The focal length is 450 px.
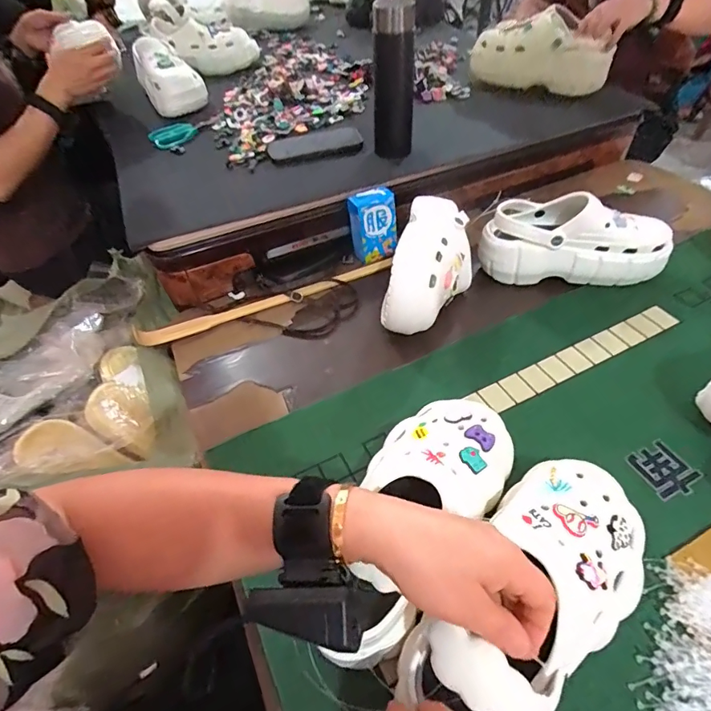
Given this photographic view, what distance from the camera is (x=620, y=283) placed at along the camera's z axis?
2.151ft

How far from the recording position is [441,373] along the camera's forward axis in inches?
22.81

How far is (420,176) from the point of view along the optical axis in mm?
749

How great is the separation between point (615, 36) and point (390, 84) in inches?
18.51

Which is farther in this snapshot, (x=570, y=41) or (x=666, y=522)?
(x=570, y=41)

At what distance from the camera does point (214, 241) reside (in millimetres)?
672

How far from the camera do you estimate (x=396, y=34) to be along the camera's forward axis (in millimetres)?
628

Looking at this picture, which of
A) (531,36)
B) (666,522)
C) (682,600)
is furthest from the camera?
(531,36)

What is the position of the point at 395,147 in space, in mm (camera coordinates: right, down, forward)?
(66, -348, 749)

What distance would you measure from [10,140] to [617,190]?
1066 millimetres

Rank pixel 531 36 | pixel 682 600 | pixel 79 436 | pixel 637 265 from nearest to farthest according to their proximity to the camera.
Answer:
pixel 682 600 < pixel 79 436 < pixel 637 265 < pixel 531 36

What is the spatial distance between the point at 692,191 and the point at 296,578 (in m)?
0.976

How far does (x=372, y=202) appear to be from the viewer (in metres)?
0.692

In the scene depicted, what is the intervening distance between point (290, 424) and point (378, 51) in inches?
22.16

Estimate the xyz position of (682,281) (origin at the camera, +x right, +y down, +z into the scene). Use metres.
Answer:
(0.475, -0.108, 0.650)

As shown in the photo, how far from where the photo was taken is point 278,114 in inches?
35.19

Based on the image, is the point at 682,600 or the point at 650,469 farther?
the point at 650,469

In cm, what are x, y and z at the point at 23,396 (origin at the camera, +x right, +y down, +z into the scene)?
(-43.5, 5.3, 58.6)

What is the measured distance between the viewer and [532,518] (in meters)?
0.353

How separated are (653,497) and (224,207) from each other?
72.7cm

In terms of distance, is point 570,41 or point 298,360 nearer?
point 298,360

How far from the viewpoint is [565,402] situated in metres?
0.531

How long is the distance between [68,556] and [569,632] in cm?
32.8
